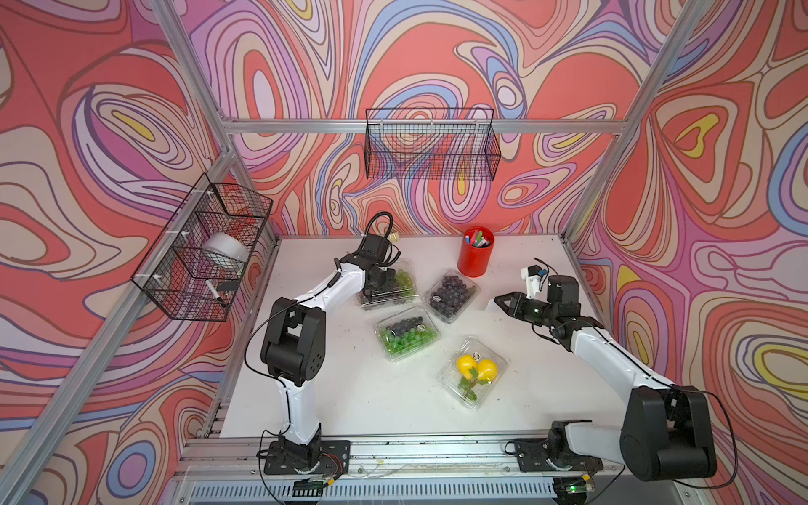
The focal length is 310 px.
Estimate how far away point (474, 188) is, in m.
1.109
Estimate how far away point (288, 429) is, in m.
0.613
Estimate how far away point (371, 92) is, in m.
0.859
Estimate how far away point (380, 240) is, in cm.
78.0
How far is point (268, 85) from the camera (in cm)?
84.2
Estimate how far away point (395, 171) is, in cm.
105.8
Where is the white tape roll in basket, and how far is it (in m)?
(227, 245), 0.754 m
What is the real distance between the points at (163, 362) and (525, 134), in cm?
114.5
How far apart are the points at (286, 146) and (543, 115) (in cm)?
78.8
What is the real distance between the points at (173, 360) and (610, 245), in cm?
129.5
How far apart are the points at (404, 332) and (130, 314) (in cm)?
62.2
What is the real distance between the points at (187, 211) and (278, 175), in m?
0.361
